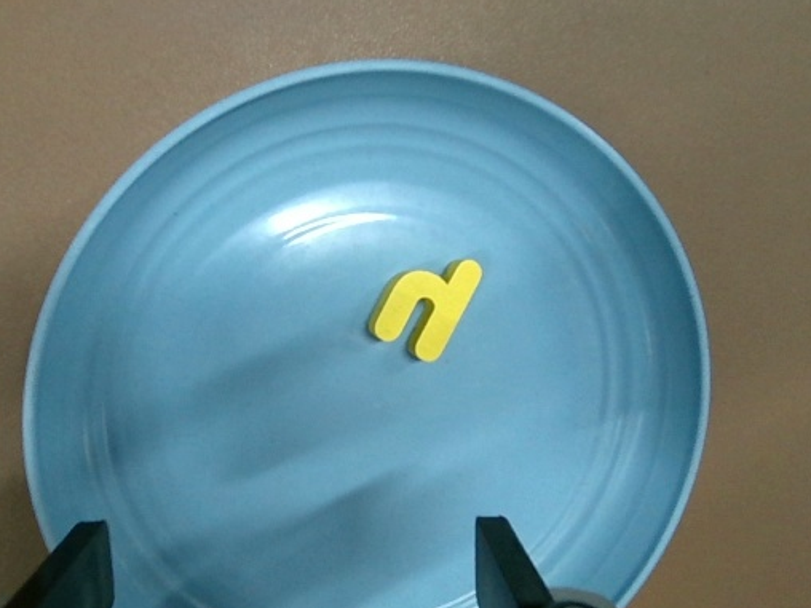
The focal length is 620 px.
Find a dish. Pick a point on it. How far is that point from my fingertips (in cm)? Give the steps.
Where the fingertips would meet: pixel (294, 527), depth ≈ 16.4 cm
Dish: pixel (219, 396), depth ≈ 18.5 cm
Ahead = object depth − fingertip depth = 18.5 − 16.4 = 2.1 cm
Right of the fingertips ≈ -2.4 cm
Down from the fingertips ≈ -3.2 cm
Distance = √(ahead² + right² + down²) = √(2.1² + (-2.4)² + (-3.2)²) = 4.5 cm
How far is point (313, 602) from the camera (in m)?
0.197
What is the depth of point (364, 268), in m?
0.187
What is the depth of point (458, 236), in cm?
19.1
